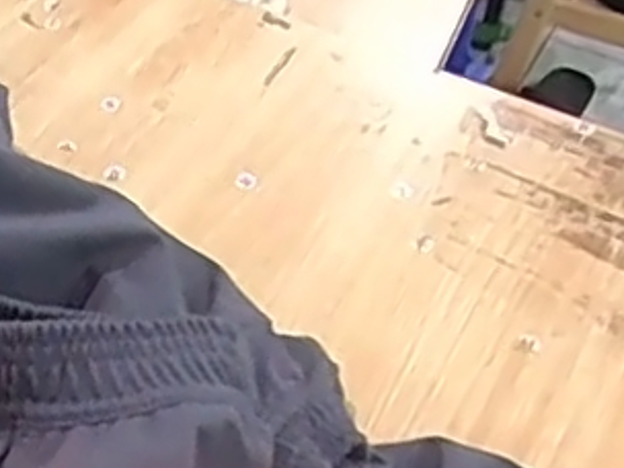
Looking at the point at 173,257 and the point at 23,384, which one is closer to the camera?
the point at 23,384

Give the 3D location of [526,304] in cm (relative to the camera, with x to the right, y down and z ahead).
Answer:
(10.9, 3.6, 64.9)

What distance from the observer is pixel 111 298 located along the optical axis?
526mm

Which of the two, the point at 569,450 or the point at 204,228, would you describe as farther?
the point at 204,228

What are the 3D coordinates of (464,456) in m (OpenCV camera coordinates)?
(0.068, 0.103, 0.577)

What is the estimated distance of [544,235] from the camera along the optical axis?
26.80 inches

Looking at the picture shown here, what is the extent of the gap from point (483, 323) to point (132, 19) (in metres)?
0.32

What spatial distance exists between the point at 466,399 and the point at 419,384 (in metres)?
0.02

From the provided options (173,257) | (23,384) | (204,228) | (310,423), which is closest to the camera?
(23,384)

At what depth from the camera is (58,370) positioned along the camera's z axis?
385 mm

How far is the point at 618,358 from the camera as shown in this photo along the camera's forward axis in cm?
63.1

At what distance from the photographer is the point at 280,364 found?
52.6cm

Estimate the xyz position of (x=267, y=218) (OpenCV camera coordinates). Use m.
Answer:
(-0.026, -0.009, 0.671)

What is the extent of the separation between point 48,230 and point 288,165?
0.22 m

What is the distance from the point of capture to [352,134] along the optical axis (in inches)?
28.50

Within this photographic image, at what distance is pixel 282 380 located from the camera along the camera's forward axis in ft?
1.70

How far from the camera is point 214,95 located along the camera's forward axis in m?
0.73

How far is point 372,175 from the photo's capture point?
27.62 inches

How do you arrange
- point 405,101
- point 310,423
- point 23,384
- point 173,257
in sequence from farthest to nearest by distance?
point 405,101 > point 173,257 > point 310,423 > point 23,384

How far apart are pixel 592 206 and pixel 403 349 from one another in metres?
0.15

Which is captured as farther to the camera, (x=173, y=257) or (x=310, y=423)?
(x=173, y=257)

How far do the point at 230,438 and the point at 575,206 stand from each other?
1.182 feet

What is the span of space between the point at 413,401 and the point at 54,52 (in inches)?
13.01
